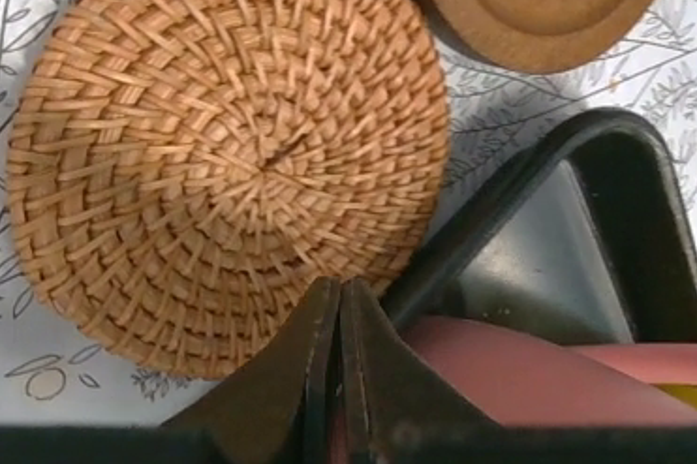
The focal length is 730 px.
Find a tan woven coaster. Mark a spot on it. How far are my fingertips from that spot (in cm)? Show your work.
Where the fingertips would meet: at (335, 287), depth ≈ 14.9 cm
Tan woven coaster: at (230, 134), depth ≈ 14.6 cm
Forward = object depth - fingertip depth = 14.6 - 14.9 = -0.3 cm
Right of the fingertips ≈ -2.1 cm
Down from the fingertips ≈ -3.1 cm
Distance = sqrt(forward^2 + right^2 + down^2) = sqrt((-0.3)^2 + (-2.1)^2 + (-3.1)^2) = 3.8 cm
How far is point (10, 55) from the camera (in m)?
0.123
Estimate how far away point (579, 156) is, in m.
0.215
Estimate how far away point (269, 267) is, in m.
0.161
